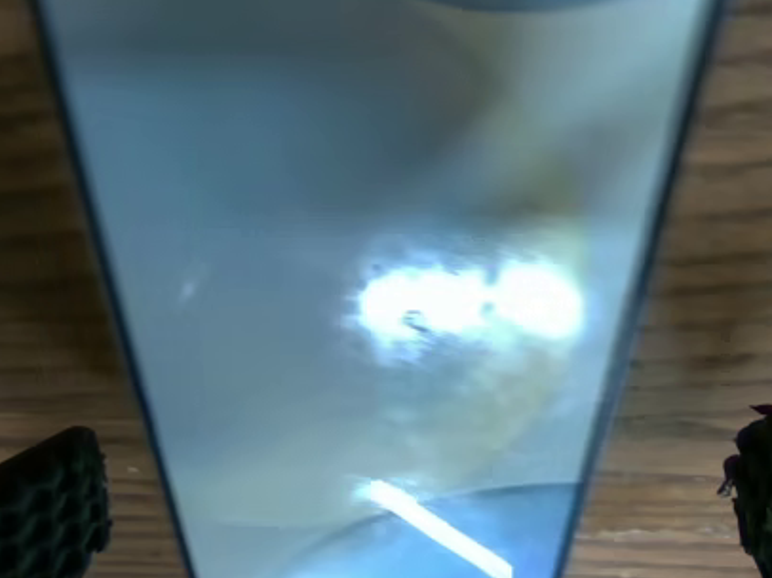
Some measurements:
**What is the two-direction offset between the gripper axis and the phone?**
left 0.2 cm; up 5.7 cm

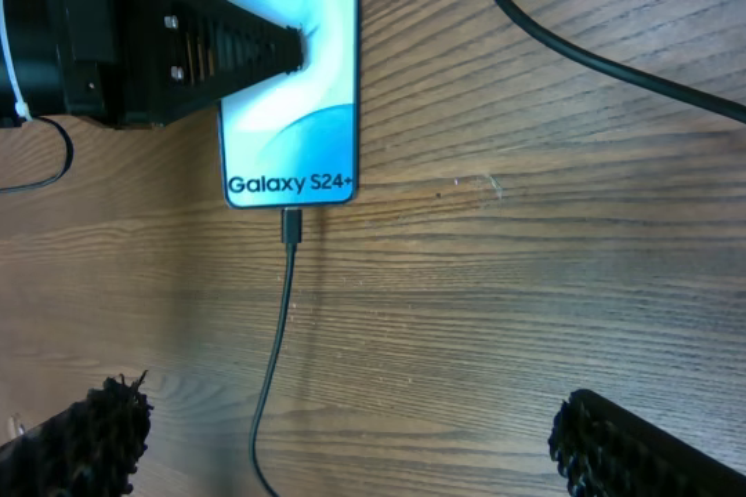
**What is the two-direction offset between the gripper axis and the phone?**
left 4.2 cm; up 3.1 cm

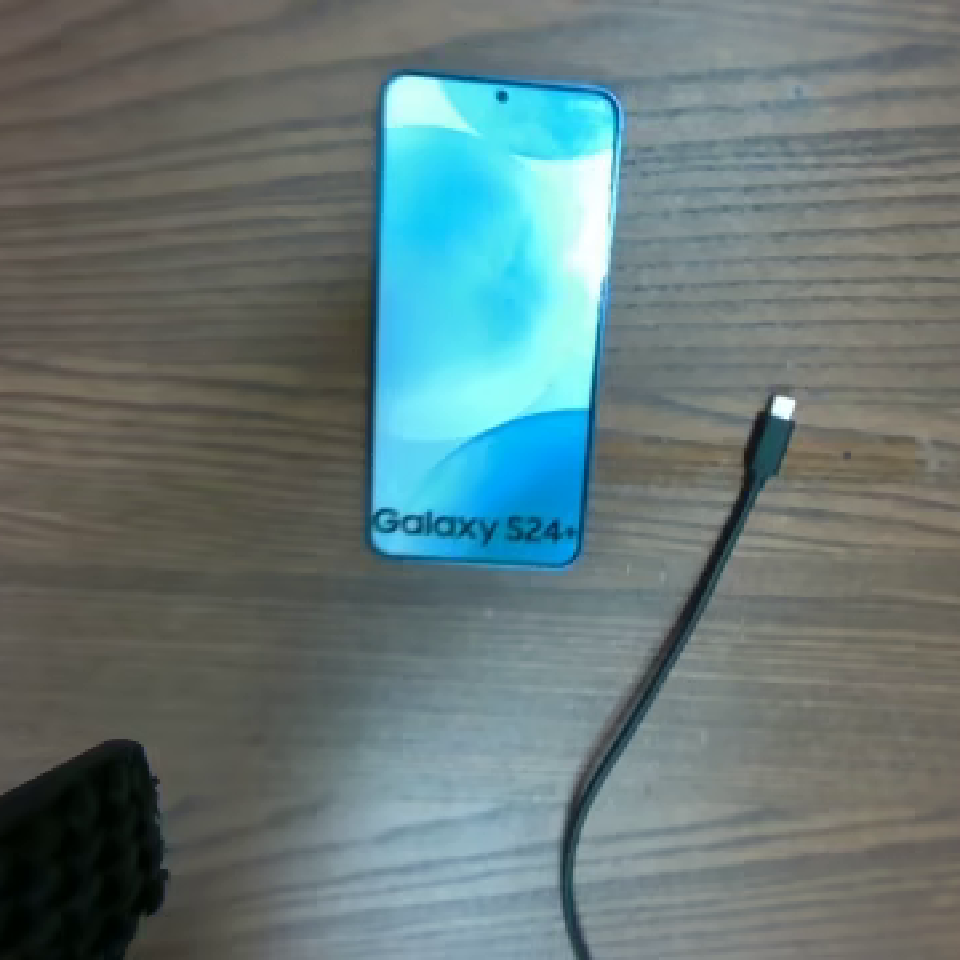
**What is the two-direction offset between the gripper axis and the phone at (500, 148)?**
left 2.3 cm; up 4.7 cm

